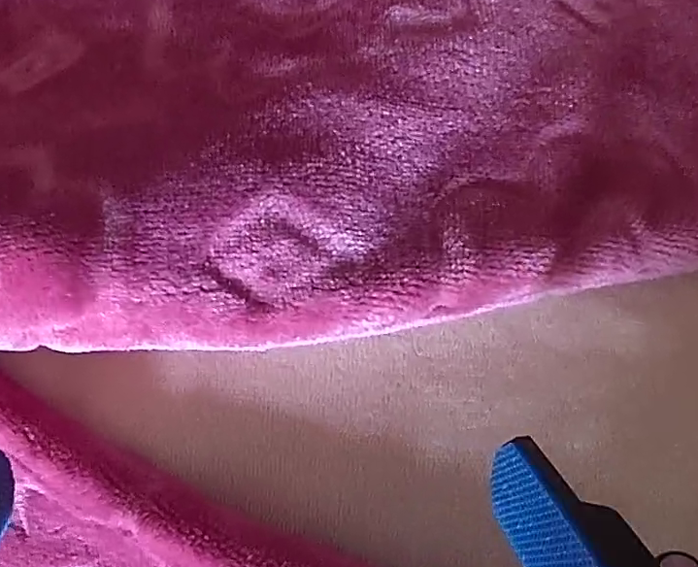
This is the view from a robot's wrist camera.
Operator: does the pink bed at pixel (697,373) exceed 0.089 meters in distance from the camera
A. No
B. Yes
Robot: B. Yes
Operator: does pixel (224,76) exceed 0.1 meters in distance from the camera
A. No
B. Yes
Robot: B. Yes
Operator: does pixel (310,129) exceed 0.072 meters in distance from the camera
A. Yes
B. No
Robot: A. Yes
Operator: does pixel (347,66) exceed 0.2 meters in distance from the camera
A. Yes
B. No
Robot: B. No
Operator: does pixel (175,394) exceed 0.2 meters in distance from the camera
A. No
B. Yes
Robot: A. No
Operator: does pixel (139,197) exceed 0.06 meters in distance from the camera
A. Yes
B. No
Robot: A. Yes
